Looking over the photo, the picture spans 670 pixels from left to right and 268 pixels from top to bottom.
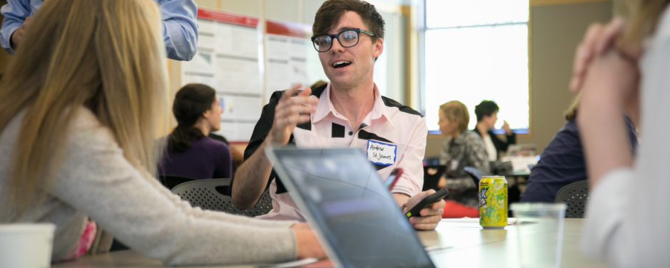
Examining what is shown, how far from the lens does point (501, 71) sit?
10.8m

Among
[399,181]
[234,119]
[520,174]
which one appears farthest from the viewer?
[234,119]

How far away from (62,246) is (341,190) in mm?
618

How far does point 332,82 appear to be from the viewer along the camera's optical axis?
8.18 feet

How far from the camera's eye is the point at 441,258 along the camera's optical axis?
1.38 metres

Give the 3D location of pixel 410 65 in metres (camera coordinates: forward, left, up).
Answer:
(11.12, -1.20, 1.10)

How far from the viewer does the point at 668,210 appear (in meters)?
0.73

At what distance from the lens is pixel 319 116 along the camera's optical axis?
94.4 inches

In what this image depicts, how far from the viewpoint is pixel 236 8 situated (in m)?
7.73

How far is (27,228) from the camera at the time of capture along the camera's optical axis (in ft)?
3.19

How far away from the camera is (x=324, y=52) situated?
248 cm

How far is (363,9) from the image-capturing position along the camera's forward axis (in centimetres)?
253

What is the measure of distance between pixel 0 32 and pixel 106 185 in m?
1.36

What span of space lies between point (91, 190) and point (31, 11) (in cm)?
135

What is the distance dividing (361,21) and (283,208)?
754 millimetres

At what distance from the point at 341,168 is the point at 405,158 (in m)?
1.31

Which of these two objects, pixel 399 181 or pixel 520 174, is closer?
pixel 399 181

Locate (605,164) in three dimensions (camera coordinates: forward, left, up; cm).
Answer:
(85, -33, -4)

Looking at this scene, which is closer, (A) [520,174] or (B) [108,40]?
(B) [108,40]

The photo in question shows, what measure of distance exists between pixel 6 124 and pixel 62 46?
175mm

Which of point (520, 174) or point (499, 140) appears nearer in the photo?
point (520, 174)

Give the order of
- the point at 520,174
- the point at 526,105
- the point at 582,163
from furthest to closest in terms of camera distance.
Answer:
the point at 526,105 > the point at 520,174 > the point at 582,163

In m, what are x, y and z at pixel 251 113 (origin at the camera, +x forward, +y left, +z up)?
(7.81, 0.93, 0.22)
